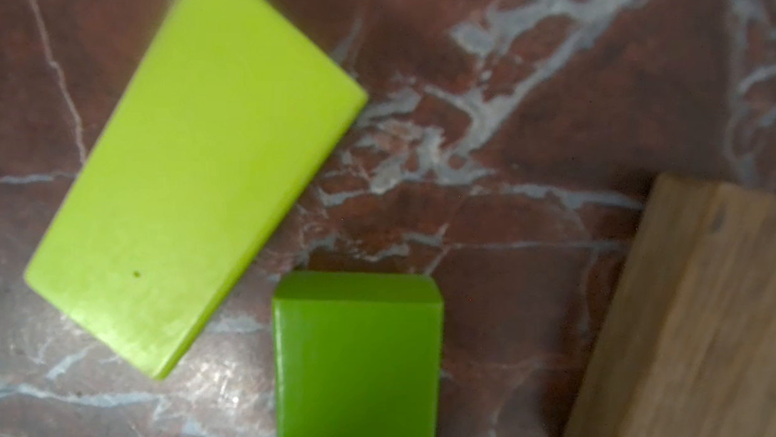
| the bright green wooden block near (238,106) len (mm) | 60 |
| the bright green wooden block near (238,106) distance to camera (mm) | 65 |
| true width of the bright green wooden block near (238,106) (mm) | 30 |
